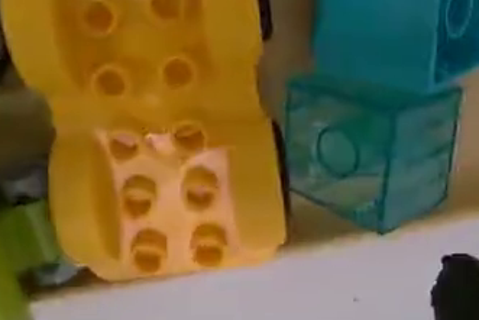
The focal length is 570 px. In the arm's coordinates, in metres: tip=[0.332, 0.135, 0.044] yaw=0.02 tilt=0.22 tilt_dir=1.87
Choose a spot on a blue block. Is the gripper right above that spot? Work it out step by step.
Blue block: at (369, 149)
Spot straight below the gripper: (175, 176)
Offset right in the image ≈ 0.046 m
Offset up in the image ≈ 0.007 m
Image right, in the arm's axes = (cos(yaw), sin(yaw)) = (cos(0.02), sin(0.02)) = (1.000, 0.020)
Image up, in the arm's axes = (-sin(yaw), cos(yaw)) = (-0.020, 1.000)
Move = offset right × image right + offset up × image up = 0.046 × (1.000, 0.020) + 0.007 × (-0.020, 1.000) = (0.046, 0.008) m
New position = tip + move = (0.332, 0.135) + (0.046, 0.008) = (0.378, 0.143) m
Length of the move = √(0.046² + 0.008²) = 0.047 m
Lined up (within 0.02 m)? 0.047 ≥ 0.02, so no
